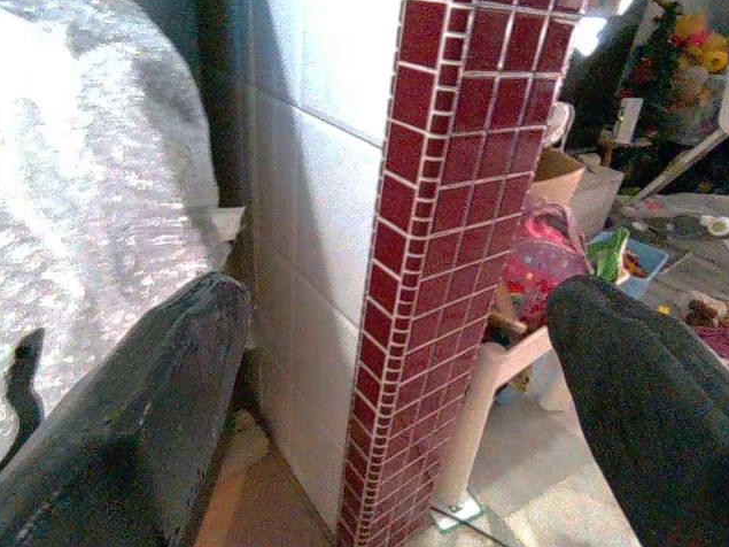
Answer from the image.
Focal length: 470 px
<question>Now find how far the point at (378,203) is from the point at (355,235). (Unit: cm) Use a full sentence.</question>
<answer>Measured point to point, the point at (355,235) and the point at (378,203) are 6.0 cm apart.</answer>
<question>Depth-wise, the point at (378,203) or the point at (504,338): which comes first? Use a full sentence.</question>
<answer>Of the point at (378,203) and the point at (504,338), the camera is closer to the point at (378,203).</answer>
<question>Guess how far the point at (353,410) is from the lens. (Unit: cm) Use a full sentence.</question>
<answer>The point at (353,410) sits 59.9 cm from the camera.</answer>
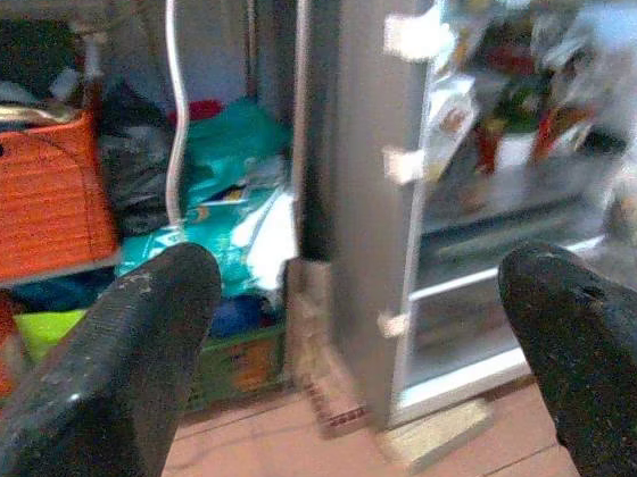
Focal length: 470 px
<question>Now find how far the point at (604,467) is from the point at (424,463). (Unit: cm) Use a full sentence.</question>
<answer>Measured point to point, the point at (424,463) and the point at (604,467) are 86.9 cm apart.</answer>
<question>Depth-wise, the point at (242,65) or the point at (604,467): which comes first? Use a full sentence.</question>
<answer>Of the point at (242,65) and the point at (604,467), the camera is closer to the point at (604,467).</answer>
<question>Guess how far the point at (424,463) is from the lens. (Unit: cm) Use a full sentence.</question>
<answer>The point at (424,463) sits 83.1 cm from the camera.</answer>
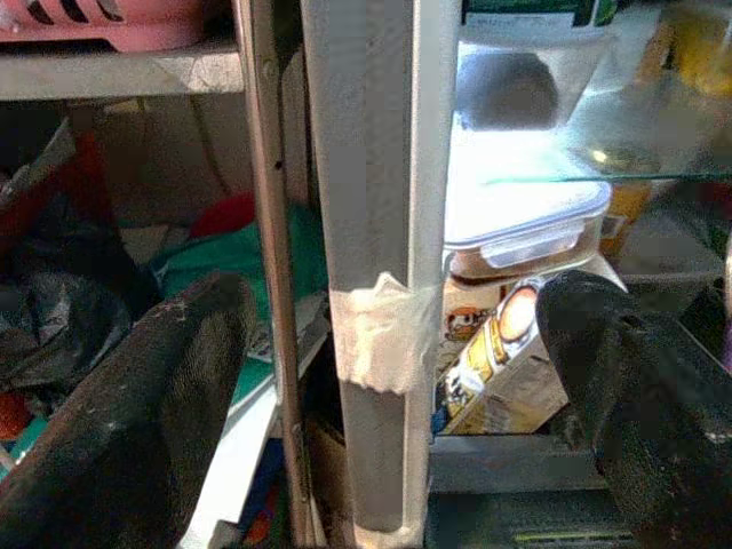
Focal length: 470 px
<question>Now find how far the point at (601,371) is from the point at (356,120). (Unit: cm) Use a full sentence.</question>
<answer>Measured point to point, the point at (356,120) and the point at (601,371) are 7.7 cm apart.</answer>
<question>Depth-wise, the point at (478,336) or the point at (361,467): which comes first? Use a full sentence.</question>
<answer>Of the point at (478,336) and the point at (361,467), the camera is closer to the point at (361,467).</answer>
<question>Guess how far the point at (601,371) is from the lens. (Unit: cm) Use a full sentence.</question>
<answer>The point at (601,371) sits 7.7 cm from the camera.</answer>
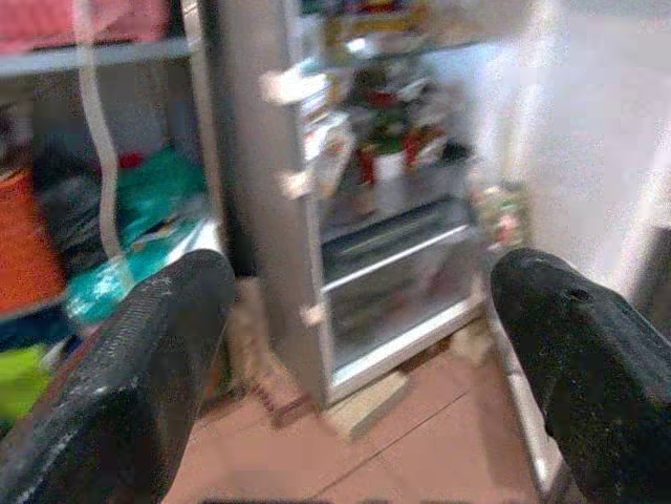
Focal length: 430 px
<question>Now find how far the point at (3,243) is from the point at (321,484). (Unit: cm) Use a full sentence.</question>
<answer>Measured point to point, the point at (321,484) and the point at (3,243) are 69.7 cm apart.</answer>
<question>Depth-wise, the point at (312,331) or the point at (441,337): which comes first? Use a full sentence.</question>
<answer>Of the point at (312,331) and the point at (441,337), the camera is closer to the point at (312,331).</answer>
<question>Guess how far the point at (321,484) is from the lens. (Unit: cm) Use a full sentence.</question>
<answer>The point at (321,484) sits 85.1 cm from the camera.</answer>
